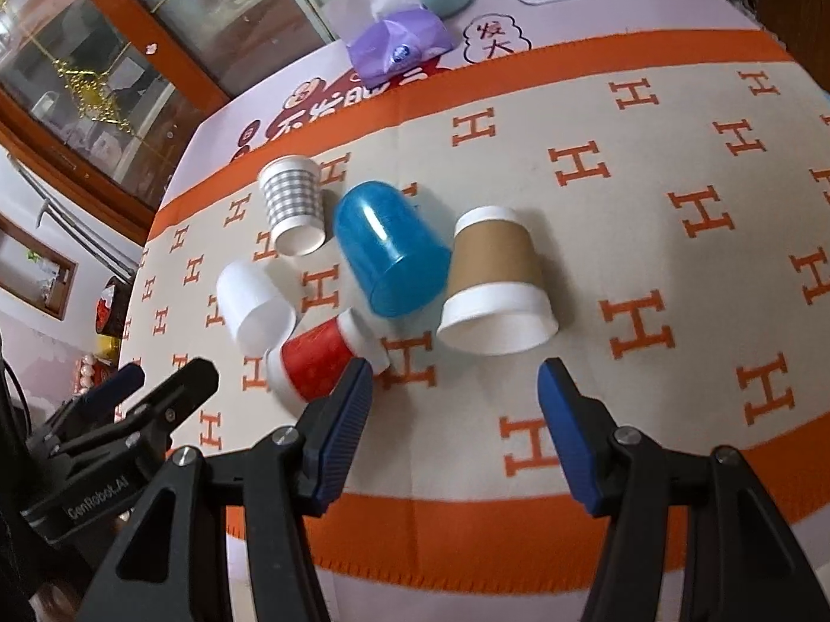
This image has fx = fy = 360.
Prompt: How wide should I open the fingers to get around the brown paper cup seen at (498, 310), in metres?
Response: About 0.060 metres.

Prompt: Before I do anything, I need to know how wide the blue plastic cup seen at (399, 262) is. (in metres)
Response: About 0.065 metres.

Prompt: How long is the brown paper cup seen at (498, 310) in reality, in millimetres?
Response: About 99 millimetres.

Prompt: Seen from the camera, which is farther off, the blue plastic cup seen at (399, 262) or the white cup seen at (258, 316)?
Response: The white cup.

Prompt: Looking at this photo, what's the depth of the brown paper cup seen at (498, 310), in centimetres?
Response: About 19.9 centimetres.

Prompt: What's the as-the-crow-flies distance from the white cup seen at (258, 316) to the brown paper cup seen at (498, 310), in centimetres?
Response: About 21.5 centimetres.

